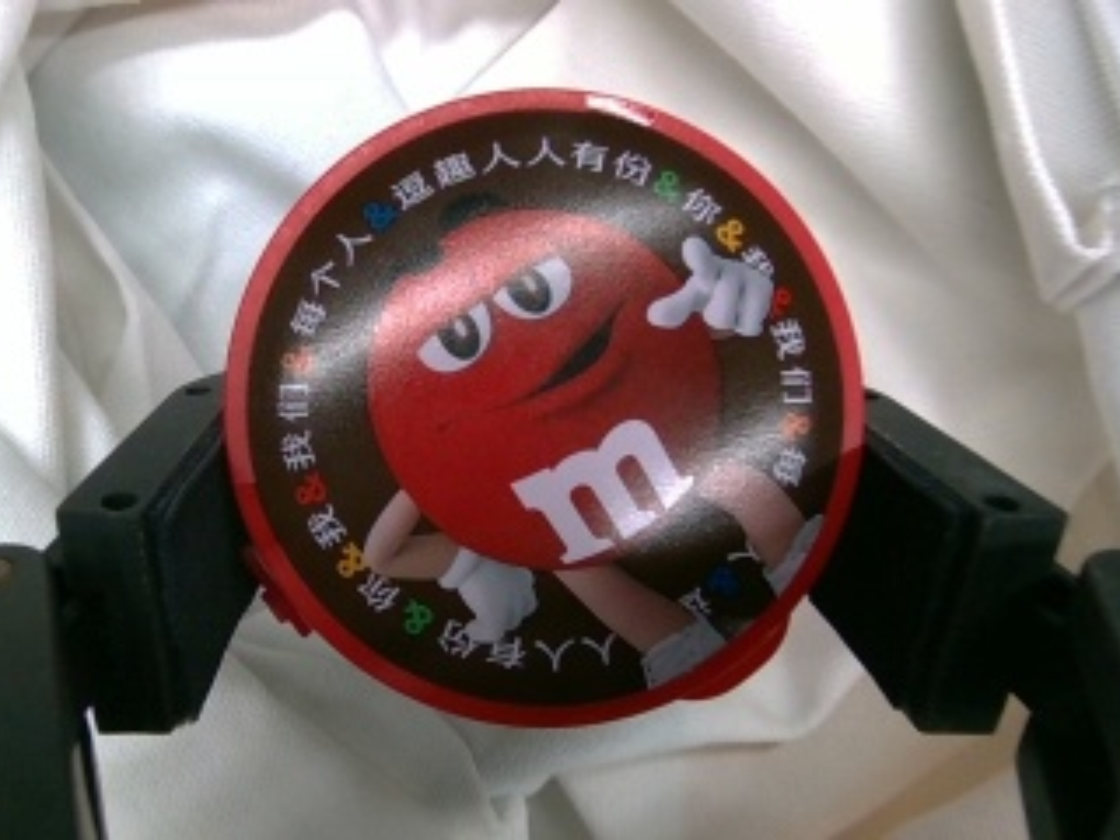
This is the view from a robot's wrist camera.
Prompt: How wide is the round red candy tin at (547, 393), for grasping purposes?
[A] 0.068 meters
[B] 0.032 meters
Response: A

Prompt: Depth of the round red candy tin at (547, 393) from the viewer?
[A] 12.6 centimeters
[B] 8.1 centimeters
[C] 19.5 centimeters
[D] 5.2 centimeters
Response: B

